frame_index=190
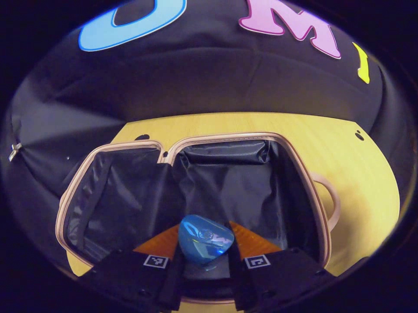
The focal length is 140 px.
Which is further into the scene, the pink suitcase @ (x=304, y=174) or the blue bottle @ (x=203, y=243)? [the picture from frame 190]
pink suitcase
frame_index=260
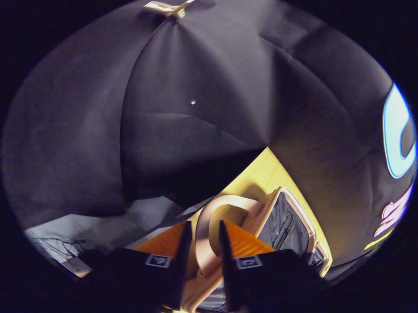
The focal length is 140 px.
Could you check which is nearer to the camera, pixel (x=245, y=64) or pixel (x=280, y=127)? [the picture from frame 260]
pixel (x=245, y=64)
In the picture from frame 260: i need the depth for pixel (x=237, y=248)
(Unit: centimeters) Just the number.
8.3
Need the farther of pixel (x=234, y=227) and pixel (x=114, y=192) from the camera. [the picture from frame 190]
pixel (x=114, y=192)
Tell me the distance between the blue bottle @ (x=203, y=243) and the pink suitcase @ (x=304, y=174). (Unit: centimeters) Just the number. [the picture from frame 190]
18.9
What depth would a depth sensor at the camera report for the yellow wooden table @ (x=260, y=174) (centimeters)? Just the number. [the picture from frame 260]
36.2
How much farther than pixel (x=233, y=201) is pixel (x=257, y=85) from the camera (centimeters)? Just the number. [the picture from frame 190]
10.5
